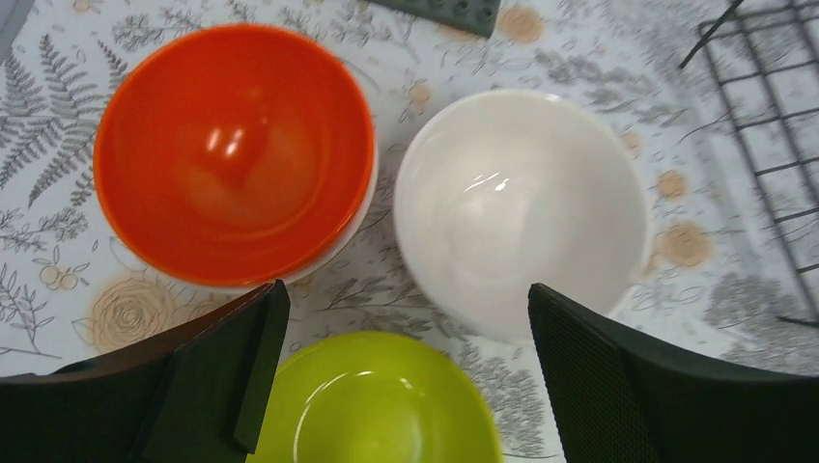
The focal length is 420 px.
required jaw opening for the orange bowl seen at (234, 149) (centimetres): 11.1
